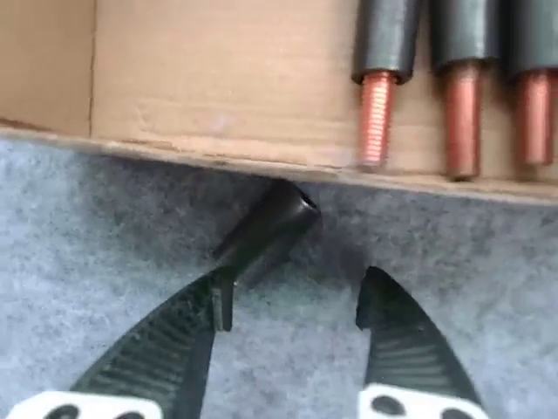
[request] From where the camera stands, is the surface at (200,340) or the surface at (481,362) closer?
[1] the surface at (200,340)
[2] the surface at (481,362)
[reply] 1
[request] How much greater is the camera distance to the surface at (272,101) than to the surface at (457,374)?
[1] 18 millimeters
[2] 53 millimeters
[3] 25 millimeters
[4] 37 millimeters
[reply] 2
[request] Depth to the surface at (527,164), please.
[1] 234 millimeters
[2] 446 millimeters
[3] 123 millimeters
[4] 848 millimeters
[reply] 3
